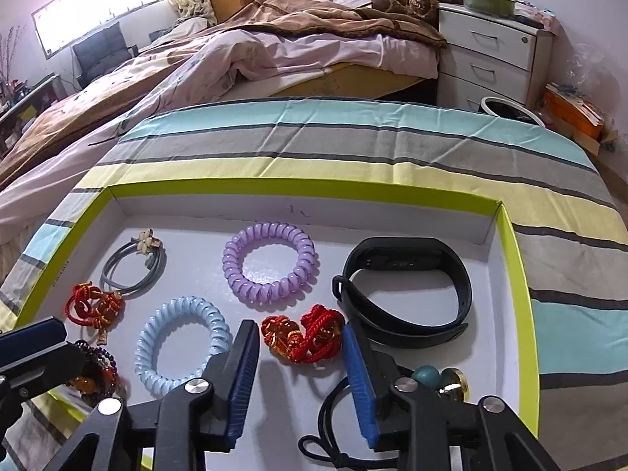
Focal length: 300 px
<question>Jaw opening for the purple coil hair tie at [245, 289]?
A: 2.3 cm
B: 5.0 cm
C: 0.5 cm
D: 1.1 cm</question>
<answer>B</answer>
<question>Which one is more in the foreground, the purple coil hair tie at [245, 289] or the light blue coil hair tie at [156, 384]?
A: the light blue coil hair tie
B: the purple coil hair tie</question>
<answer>A</answer>
